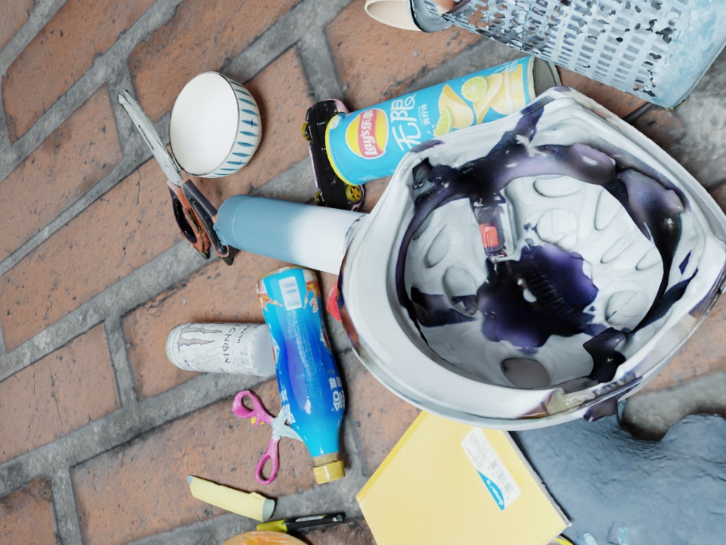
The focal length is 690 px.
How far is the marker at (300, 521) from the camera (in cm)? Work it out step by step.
Edges: (256, 530), (345, 516)
Real size across the line of sight ≈ 9.6 cm
Apparent size = √((345 − 256)² + (530 − 516)²) = 90 px
Depth = focal length × real size / apparent size = 690 × 9.6 / 90 = 73.6 cm
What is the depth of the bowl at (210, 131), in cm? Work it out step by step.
Edges: (214, 71), (214, 178)
Real size across the line of sight ≈ 12.2 cm
Apparent size = 178 − 71 = 107 px
Depth = focal length × real size / apparent size = 690 × 12.2 / 107 = 78.7 cm
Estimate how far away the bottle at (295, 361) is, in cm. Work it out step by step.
Edges: (284, 267), (329, 482)
Real size across the line of sight ≈ 22.5 cm
Apparent size = √((329 − 284)² + (482 − 267)²) = 220 px
Depth = focal length × real size / apparent size = 690 × 22.5 / 220 = 70.6 cm
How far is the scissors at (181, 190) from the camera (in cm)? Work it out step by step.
Edges: (127, 91), (208, 258)
Real size across the line of sight ≈ 21.3 cm
Apparent size = √((208 − 127)² + (258 − 91)²) = 186 px
Depth = focal length × real size / apparent size = 690 × 21.3 / 186 = 79.0 cm
